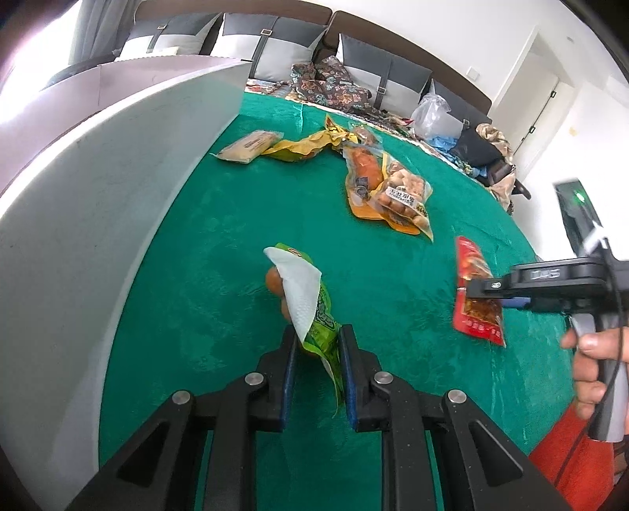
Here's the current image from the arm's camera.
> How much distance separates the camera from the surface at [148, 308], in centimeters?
Around 11.3 centimeters.
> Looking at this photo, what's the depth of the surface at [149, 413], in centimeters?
Roughly 8.1 centimeters from the viewpoint.
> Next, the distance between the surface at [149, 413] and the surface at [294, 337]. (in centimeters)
It comes to 8.5 centimeters.
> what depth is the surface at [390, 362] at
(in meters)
The depth is 0.146 meters.
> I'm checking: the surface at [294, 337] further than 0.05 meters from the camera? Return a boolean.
true
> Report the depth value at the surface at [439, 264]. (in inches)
Depth: 9.3 inches.
